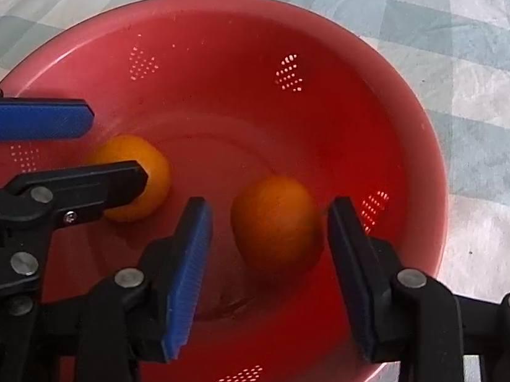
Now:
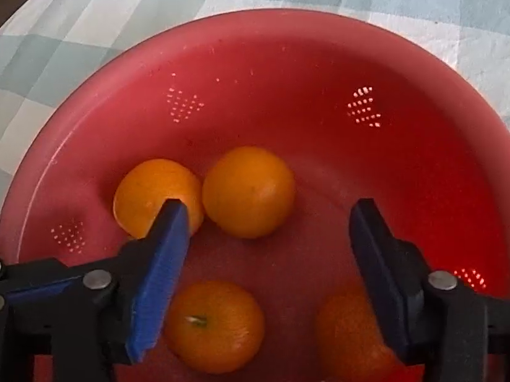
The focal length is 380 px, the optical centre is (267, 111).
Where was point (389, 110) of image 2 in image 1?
[309, 74]
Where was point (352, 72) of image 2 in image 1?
[282, 43]
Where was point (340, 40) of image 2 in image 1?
[275, 17]
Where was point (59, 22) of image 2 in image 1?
[35, 8]
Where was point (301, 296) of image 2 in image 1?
[226, 231]
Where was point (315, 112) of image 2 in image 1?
[250, 80]
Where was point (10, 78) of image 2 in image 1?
out of view
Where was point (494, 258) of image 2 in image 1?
[394, 171]
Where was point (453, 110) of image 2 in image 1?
[358, 65]
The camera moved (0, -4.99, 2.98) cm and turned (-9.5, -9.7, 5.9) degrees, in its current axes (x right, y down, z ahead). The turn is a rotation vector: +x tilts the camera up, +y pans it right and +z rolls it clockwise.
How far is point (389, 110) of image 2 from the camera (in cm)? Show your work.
In image 1: (309, 74)
Lens distortion: small
Without the rotation = (309, 74) rotated by (9.5, 9.7, -5.9) degrees = (371, -2)
Shift in y = -2 - 110 = -112 px
Pixels from centre = -2 - 111 = -113 px
Depth = (focal length * move down - pixels from centre * move ahead) / shift = (380 * (-4.99) - (-113) * 2.98) / (-112) = (-1896.2 - (-336.74)) / (-112) = -1559.46 / (-112) = 13.9 cm
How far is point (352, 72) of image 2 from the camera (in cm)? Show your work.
In image 1: (282, 43)
Lens distortion: small
Without the rotation = (282, 43) rotated by (9.5, 9.7, -5.9) degrees = (339, -32)
Shift in y = -32 - 72 = -104 px
Pixels from centre = -32 - 111 = -143 px
Depth = (focal length * move down - pixels from centre * move ahead) / shift = (380 * (-4.99) - (-143) * 2.98) / (-104) = (-1896.2 - (-426.14)) / (-104) = -1470.06 / (-104) = 14.1 cm
